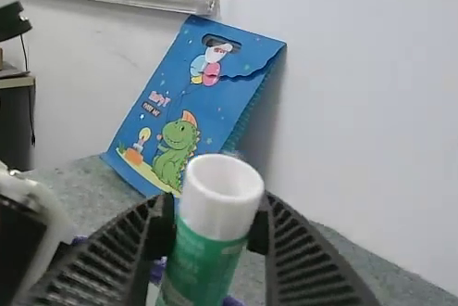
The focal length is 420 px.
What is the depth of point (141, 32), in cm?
75.0
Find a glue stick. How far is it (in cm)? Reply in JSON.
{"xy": [207, 254], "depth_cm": 11.0}
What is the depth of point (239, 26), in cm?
58.3
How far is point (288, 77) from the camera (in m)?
0.54
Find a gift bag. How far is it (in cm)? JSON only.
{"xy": [197, 115], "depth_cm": 55.6}
